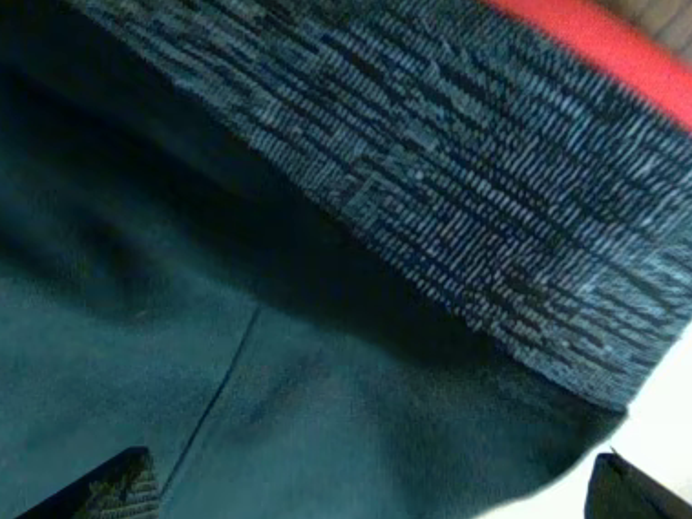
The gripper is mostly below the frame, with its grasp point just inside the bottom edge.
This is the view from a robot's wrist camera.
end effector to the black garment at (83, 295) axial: 3.9 cm
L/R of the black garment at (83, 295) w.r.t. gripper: left
